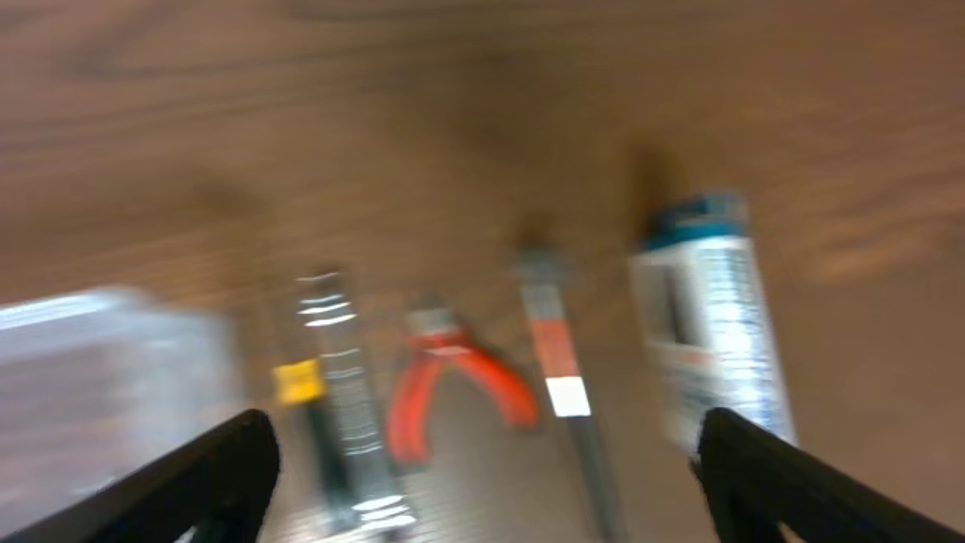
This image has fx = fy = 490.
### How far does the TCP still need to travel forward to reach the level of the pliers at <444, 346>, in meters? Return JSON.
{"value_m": 0.181}

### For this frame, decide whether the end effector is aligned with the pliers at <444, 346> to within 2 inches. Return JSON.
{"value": false}

